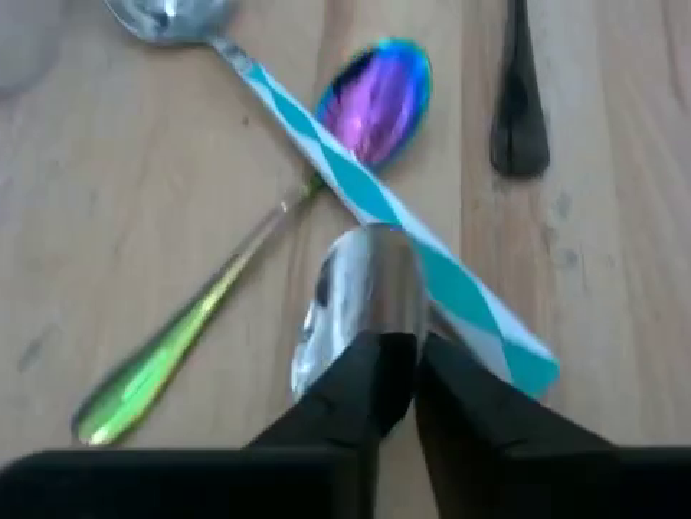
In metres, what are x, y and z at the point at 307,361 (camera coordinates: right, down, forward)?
(-0.009, 0.024, 0.111)

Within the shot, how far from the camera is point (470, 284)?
0.113m

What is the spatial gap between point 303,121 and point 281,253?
3.6 centimetres

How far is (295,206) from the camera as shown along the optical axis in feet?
0.417

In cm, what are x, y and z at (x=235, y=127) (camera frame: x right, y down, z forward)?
(-3.2, -3.8, 13.6)

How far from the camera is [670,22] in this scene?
0.492ft

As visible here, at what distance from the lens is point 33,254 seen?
12.3cm

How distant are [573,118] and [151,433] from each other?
5.68 inches

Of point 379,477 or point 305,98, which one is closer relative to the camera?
point 379,477

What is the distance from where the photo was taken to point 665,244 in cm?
12.7

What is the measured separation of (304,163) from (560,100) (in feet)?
0.262

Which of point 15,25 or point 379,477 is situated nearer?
point 379,477

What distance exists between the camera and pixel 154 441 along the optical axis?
0.110 meters

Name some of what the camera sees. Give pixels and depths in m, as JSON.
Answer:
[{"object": "teal-and-white striped handle", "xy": [379, 216], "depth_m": 0.119}, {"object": "iridescent spoon", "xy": [373, 94], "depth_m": 0.133}]

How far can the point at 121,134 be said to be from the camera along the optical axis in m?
0.133

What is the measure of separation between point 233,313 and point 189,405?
2.4 cm

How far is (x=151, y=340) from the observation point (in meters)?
0.116
